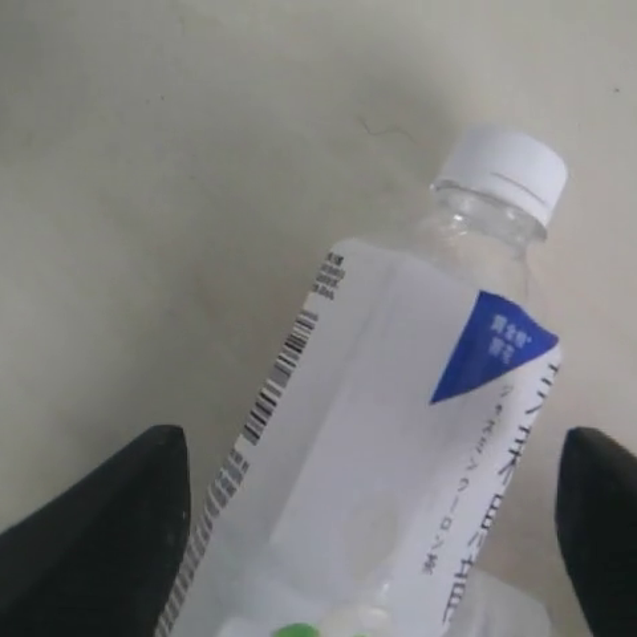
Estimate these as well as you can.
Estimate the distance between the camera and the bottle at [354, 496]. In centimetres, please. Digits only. 13.5
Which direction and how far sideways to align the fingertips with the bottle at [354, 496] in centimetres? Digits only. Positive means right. -0.5
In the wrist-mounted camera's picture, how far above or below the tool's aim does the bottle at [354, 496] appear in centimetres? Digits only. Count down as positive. 1.3
